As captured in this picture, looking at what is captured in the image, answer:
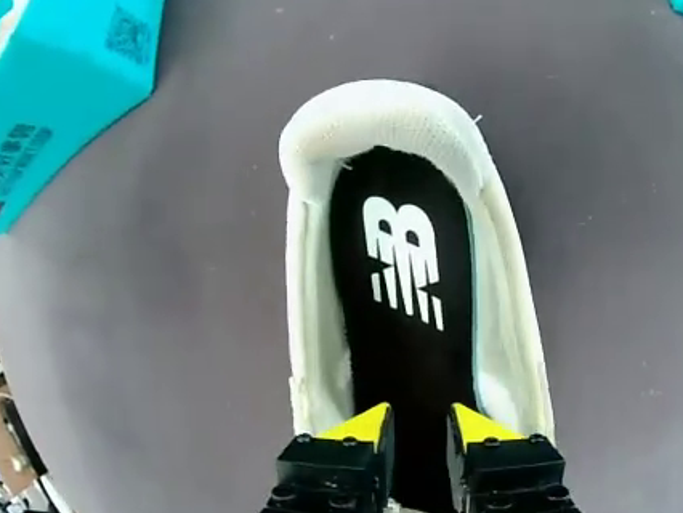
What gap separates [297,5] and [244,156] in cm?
10.9

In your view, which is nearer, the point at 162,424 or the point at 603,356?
the point at 603,356

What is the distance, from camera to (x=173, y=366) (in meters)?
0.223

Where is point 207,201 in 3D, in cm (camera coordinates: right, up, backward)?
(-8.7, 3.5, -20.3)

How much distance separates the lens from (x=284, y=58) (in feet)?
0.605

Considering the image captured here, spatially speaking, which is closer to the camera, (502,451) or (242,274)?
(502,451)

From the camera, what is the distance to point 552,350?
0.164 metres

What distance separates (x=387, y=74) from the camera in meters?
0.172

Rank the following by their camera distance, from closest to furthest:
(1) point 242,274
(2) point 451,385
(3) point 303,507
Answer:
(3) point 303,507 < (2) point 451,385 < (1) point 242,274

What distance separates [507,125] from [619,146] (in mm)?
75

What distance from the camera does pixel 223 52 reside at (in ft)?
0.635

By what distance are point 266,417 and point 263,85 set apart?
0.213m

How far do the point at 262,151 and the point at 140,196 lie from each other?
10.7cm

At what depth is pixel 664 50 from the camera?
0.402 feet

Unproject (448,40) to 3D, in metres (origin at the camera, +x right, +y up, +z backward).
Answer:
(0.054, 0.128, -0.162)

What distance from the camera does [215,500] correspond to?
0.237 metres

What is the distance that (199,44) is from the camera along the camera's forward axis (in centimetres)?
19.7

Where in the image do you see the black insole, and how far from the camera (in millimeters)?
(400, 274), 141 millimeters
